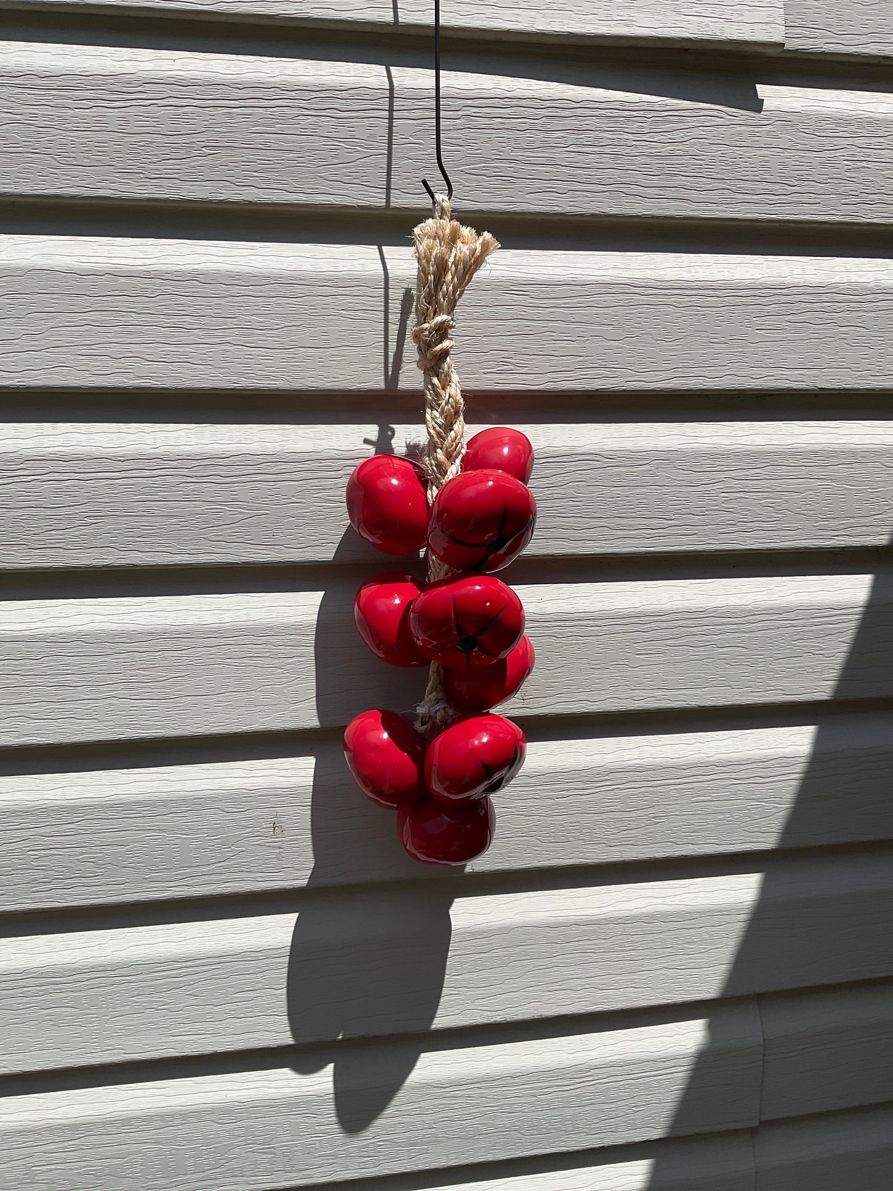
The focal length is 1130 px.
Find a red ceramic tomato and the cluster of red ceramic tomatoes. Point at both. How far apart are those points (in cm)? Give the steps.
Red ceramic tomato: at (467, 620), depth ~ 68.1 cm
Cluster of red ceramic tomatoes: at (444, 637), depth ~ 68.5 cm
Difference in the image plane ~ 1.7 cm
Depth difference = 68.5 - 68.1 = 0.4 cm
Total distance = sqrt(difference in the image plane**2 + depth difference**2) = sqrt(1.7**2 + 0.4**2) = 1.7 cm
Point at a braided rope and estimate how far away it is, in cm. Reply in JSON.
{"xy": [440, 375], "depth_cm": 72.2}
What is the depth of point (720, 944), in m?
0.878
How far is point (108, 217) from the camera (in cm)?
74.8
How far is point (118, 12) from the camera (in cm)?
72.5
